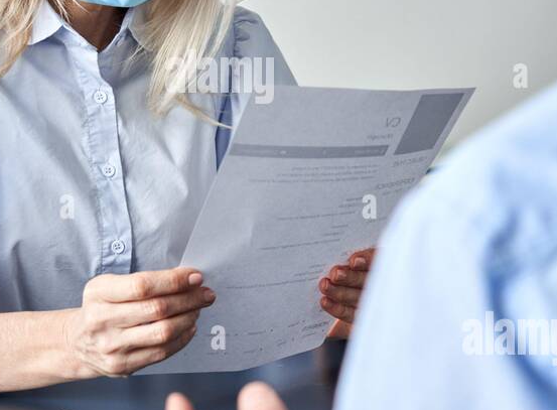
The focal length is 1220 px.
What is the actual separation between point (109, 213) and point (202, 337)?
0.35 metres

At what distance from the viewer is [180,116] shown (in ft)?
5.43

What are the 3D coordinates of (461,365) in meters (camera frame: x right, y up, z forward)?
(0.07, -0.06, 0.47)

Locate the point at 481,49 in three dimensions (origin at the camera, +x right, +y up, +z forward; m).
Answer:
(0.55, 0.42, 3.31)

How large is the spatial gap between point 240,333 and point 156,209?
0.38m

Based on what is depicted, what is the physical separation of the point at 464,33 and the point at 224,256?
87.5 inches

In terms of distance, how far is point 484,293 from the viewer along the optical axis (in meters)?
0.47

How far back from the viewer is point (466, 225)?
46 cm

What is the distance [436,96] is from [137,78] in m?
0.52

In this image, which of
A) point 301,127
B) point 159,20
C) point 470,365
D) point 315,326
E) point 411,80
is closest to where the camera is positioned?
point 470,365

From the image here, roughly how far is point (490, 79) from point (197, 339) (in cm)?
222

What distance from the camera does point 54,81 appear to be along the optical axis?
156 cm

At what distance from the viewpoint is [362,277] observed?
1384mm

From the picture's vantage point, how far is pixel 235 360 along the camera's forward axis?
1270 mm

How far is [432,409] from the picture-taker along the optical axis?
47cm

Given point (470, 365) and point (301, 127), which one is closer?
point (470, 365)

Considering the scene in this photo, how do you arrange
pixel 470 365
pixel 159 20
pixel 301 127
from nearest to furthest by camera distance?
pixel 470 365
pixel 301 127
pixel 159 20

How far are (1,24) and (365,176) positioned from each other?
1.79ft

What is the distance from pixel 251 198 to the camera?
1.14m

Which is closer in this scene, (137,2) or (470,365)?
(470,365)

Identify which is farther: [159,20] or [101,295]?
[159,20]

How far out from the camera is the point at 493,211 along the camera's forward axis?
463 millimetres

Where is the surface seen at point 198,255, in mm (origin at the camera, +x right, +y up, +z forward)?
(-76, -48, 1167)
